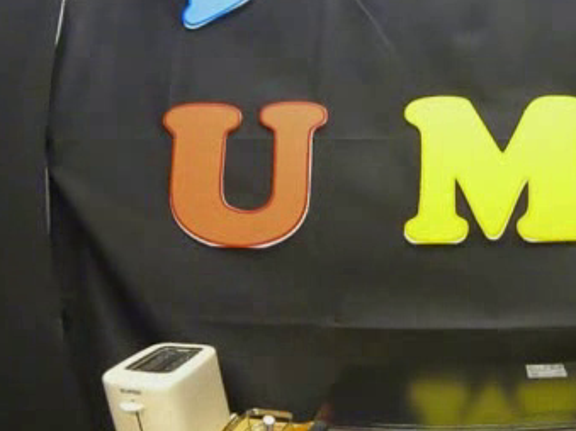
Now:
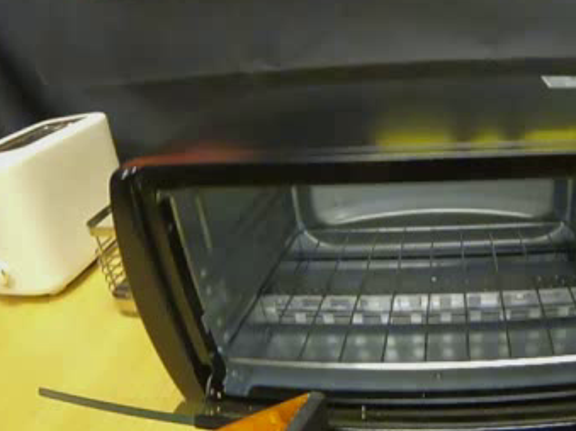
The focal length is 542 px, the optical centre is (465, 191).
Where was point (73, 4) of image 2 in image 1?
[177, 247]
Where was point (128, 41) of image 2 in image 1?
[225, 288]
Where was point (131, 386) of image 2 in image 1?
out of view
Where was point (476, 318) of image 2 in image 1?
out of view
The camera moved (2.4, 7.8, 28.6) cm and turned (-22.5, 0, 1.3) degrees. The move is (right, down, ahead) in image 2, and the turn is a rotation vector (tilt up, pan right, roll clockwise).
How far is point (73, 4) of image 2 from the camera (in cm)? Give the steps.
In image 1: (177, 247)
Lens distortion: too large to triangulate
Depth ~ 56.4 cm
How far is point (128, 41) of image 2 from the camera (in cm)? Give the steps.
In image 1: (225, 288)
Lens distortion: too large to triangulate
Depth ~ 59.6 cm
